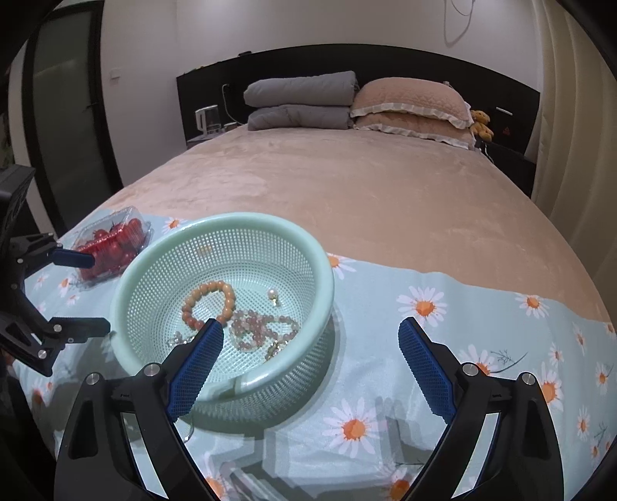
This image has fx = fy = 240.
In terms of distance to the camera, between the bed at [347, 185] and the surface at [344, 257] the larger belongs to the bed at [347, 185].
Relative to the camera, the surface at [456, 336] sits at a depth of 20.1 cm.
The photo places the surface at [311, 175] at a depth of 54.7 cm.
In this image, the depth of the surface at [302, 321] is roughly 23.3 cm.
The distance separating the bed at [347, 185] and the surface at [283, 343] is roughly 38.1 cm.
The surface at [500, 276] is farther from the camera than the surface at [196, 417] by 10.2 cm.
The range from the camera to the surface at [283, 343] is 21.8 cm.
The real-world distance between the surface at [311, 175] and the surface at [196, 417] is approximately 52.5 cm.
